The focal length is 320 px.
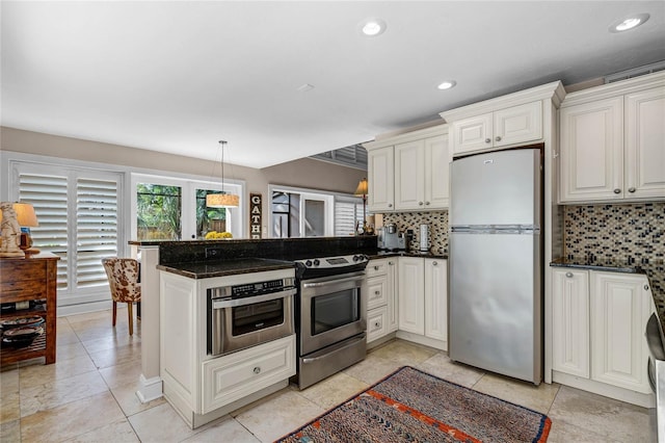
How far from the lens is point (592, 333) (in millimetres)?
2287

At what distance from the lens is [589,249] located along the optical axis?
265cm

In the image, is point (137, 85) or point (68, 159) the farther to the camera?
point (68, 159)

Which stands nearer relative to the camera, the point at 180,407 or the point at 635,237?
the point at 180,407

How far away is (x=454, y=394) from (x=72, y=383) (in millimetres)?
2860

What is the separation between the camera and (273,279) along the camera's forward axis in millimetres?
2209

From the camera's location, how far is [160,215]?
210 inches

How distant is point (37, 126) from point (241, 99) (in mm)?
2872

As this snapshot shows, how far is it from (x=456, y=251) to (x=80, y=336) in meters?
4.02

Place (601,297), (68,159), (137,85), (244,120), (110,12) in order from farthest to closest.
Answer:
(68,159) > (244,120) > (137,85) > (601,297) > (110,12)

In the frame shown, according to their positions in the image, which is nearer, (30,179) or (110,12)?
(110,12)

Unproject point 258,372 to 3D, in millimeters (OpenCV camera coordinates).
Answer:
(-488, 993, 2119)

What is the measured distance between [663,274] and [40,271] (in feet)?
16.2

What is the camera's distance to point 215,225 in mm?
6027

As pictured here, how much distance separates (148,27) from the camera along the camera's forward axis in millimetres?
1979

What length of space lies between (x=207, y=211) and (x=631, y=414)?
231 inches

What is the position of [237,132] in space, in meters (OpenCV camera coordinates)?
(-1.24, -1.16, 4.20)

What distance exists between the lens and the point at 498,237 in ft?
8.33

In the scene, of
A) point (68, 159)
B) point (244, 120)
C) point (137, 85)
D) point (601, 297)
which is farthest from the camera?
point (68, 159)

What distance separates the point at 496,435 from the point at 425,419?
393 millimetres

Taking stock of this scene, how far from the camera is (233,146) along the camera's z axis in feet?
16.0

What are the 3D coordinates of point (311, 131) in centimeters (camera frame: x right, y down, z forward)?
(-27, -115, 414)

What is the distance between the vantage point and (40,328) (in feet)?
9.71
